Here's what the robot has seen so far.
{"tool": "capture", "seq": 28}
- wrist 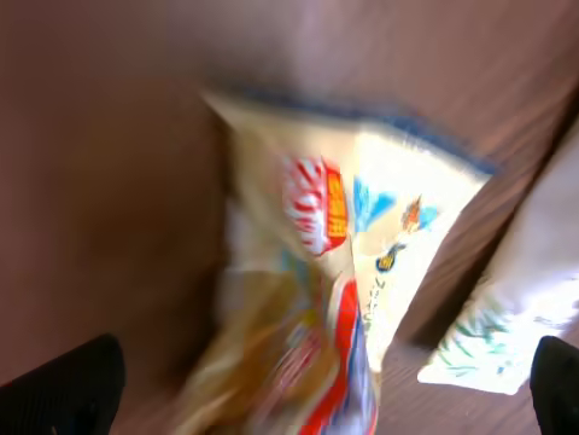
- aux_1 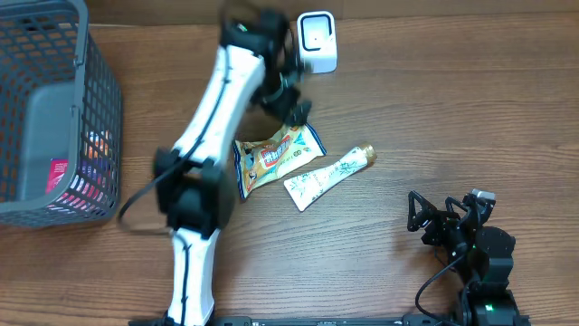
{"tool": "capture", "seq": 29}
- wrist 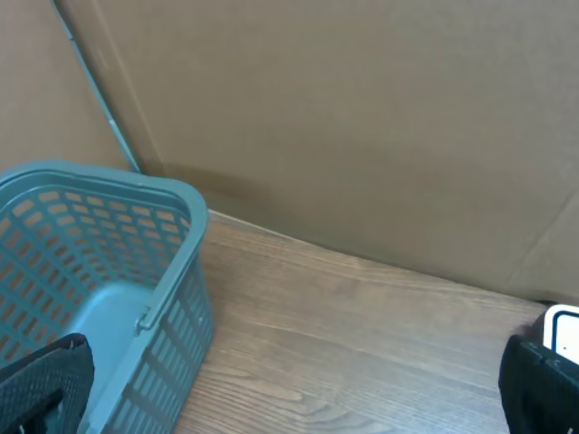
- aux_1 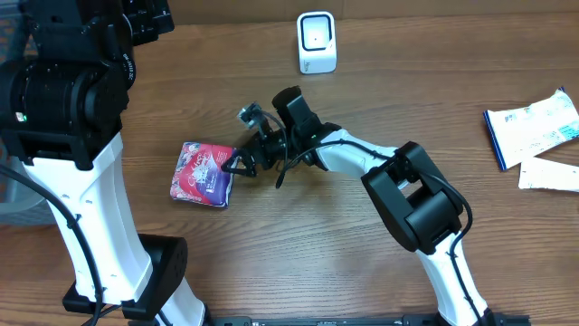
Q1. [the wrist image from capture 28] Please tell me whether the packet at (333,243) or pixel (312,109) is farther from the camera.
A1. Pixel (312,109)

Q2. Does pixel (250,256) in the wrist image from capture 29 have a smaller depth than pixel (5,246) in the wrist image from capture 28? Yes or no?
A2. No

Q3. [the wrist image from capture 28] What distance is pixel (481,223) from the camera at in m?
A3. About 0.208 m

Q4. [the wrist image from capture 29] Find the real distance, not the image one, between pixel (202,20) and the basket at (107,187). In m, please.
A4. About 0.246 m

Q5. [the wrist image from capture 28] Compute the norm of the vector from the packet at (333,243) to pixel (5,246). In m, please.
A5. About 0.157 m

